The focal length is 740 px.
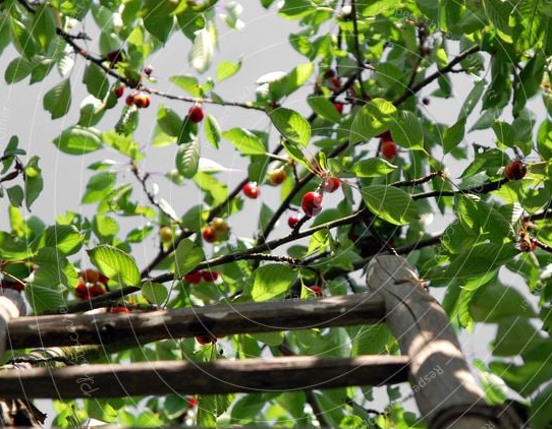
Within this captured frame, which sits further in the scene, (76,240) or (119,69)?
(119,69)

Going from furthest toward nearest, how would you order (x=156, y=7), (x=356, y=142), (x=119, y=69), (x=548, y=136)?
(x=119, y=69) → (x=356, y=142) → (x=548, y=136) → (x=156, y=7)

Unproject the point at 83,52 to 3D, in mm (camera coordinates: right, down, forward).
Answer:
(-747, -630, 2947)

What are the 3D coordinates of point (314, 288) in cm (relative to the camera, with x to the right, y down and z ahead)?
(13, 25, 256)

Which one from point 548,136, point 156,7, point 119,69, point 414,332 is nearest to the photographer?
point 156,7

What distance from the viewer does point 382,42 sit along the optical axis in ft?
11.7

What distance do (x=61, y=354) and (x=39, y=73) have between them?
1258 millimetres

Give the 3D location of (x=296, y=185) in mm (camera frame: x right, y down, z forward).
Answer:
(77, -105, 2697)

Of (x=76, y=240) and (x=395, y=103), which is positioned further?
(x=395, y=103)

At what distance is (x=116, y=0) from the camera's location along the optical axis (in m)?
3.39

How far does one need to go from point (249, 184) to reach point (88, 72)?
2.80ft

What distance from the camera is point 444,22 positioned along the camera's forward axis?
2461 mm

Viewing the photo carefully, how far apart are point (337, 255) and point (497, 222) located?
64cm

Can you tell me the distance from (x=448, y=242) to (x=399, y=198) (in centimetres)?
26

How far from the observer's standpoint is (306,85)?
11.1ft

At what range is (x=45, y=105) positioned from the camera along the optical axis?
2654 millimetres

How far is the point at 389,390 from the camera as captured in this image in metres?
3.12

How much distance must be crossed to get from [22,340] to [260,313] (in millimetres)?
521

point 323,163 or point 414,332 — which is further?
point 323,163

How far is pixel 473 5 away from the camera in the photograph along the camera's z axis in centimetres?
230

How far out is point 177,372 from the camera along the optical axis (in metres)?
1.37

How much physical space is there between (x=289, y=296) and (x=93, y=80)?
3.66 ft

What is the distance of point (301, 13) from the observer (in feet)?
9.68
